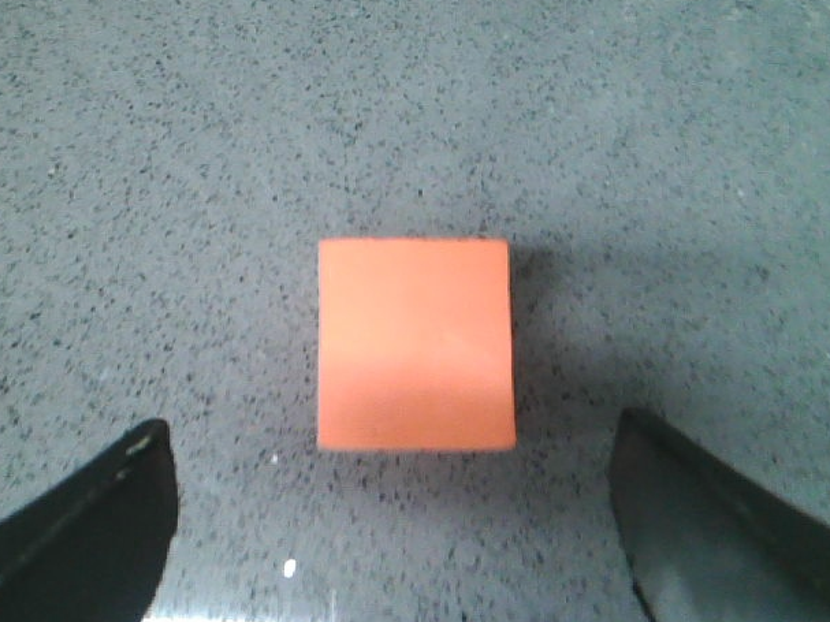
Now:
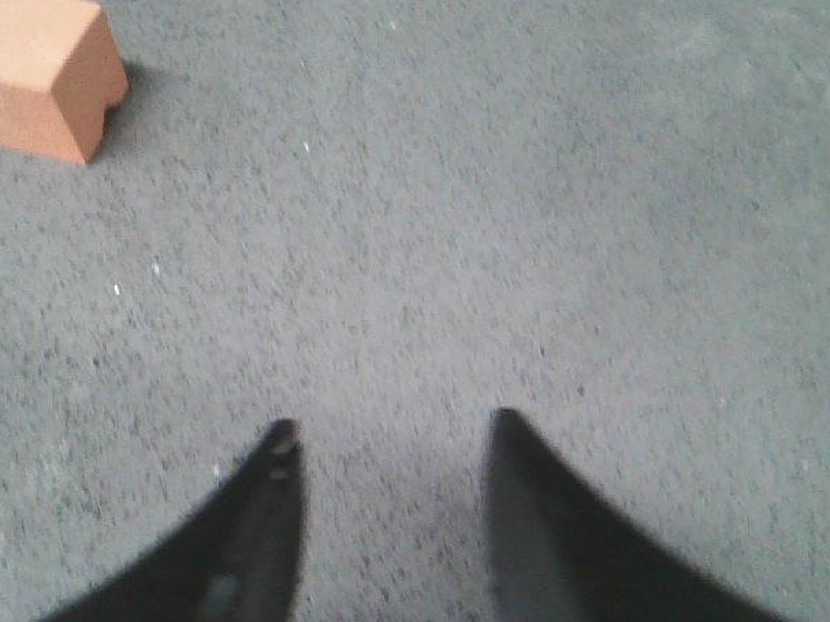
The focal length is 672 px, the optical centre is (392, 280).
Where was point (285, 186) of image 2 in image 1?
[49, 406]
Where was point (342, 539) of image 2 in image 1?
out of view
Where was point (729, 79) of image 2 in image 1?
[701, 51]
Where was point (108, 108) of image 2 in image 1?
out of view
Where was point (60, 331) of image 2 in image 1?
out of view
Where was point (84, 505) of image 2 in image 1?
out of view
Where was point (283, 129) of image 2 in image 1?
[36, 302]
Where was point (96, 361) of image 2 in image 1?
out of view
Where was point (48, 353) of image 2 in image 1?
out of view
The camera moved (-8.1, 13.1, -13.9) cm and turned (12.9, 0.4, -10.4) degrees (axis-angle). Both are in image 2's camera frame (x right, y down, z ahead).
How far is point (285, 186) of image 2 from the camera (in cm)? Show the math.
Match in image 1: (49, 406)
Lens distortion: small
Without the rotation = (49, 406) rotated by (-12.9, -0.4, 10.4) degrees = (-10, 501)
Disparity in y = 501 - 186 = 315 px
Pixels from centre = 501 - 280 = 221 px
Depth = (focal length * move down - pixels from centre * move ahead) / disparity = (672 * 13.1 - 221 * (-13.9)) / 315 = (8803.2 - (-3071.9)) / 315 = 11875.1 / 315 = 37.7 cm
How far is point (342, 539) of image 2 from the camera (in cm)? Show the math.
Match in image 1: out of view, so can't triangulate
Depth by eye: about 29.3 cm
